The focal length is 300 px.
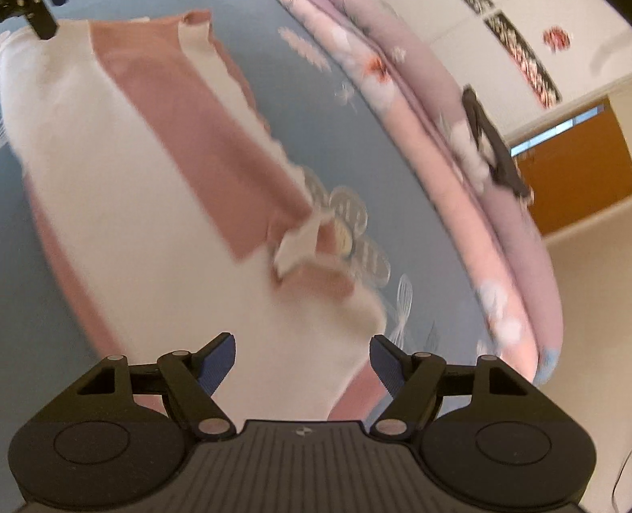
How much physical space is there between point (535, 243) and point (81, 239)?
84.1 centimetres

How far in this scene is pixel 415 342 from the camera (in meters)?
0.394

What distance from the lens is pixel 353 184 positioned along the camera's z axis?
42.3 centimetres

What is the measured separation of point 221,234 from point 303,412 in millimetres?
150

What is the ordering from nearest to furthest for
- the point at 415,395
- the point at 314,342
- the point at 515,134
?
the point at 415,395 < the point at 314,342 < the point at 515,134

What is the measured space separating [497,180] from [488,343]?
40.6 cm

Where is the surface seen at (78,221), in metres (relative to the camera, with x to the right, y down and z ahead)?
(-0.150, -0.025, 0.146)

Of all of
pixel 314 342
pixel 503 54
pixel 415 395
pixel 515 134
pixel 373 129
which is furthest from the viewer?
pixel 515 134

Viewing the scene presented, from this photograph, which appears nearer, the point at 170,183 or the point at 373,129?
the point at 170,183

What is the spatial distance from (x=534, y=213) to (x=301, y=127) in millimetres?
2347

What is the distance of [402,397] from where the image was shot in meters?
0.067

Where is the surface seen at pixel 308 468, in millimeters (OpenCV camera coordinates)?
(-1, 37, 43)

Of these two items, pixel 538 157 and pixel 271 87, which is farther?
pixel 538 157

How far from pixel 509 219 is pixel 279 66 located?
22.70 inches

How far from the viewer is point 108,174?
16.7 cm

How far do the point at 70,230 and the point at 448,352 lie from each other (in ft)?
1.742

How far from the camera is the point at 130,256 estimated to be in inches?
6.51

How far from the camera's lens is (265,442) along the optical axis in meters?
0.050

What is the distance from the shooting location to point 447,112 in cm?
54.9

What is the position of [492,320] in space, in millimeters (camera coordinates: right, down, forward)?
(465, 159, 676)

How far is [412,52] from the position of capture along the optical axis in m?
0.522

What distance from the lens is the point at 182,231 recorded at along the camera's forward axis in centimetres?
19.6

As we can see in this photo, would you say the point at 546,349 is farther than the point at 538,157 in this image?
No
